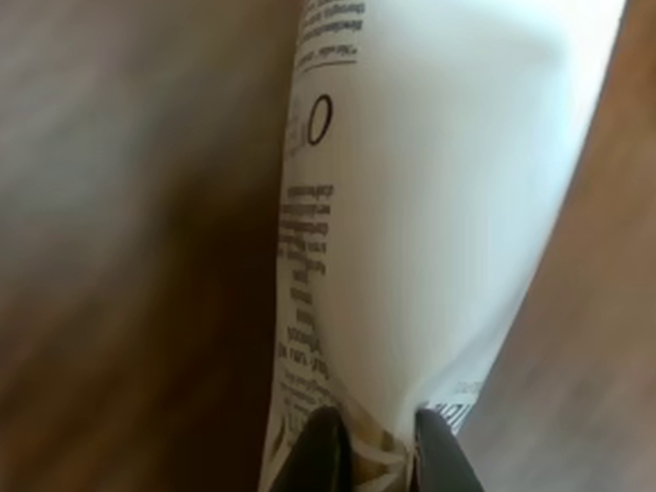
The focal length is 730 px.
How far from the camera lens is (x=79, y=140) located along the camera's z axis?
12.4 cm

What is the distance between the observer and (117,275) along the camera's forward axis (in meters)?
0.128

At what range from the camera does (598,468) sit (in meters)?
0.147

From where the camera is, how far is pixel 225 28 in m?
0.126

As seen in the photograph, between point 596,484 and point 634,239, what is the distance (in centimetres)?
5.0

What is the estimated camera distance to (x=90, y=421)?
12.9 centimetres

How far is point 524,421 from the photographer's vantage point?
144mm

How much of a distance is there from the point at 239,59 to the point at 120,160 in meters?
0.027

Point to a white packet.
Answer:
(450, 75)

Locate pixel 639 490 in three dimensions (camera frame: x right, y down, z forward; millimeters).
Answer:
(64, 50, 149)

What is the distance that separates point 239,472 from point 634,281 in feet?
0.278

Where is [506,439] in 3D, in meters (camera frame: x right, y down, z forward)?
(0.035, 0.037, 0.143)

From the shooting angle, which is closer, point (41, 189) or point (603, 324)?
point (41, 189)

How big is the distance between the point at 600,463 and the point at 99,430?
0.315 ft

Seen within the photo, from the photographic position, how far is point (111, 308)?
12.8 cm

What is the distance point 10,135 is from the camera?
0.401ft
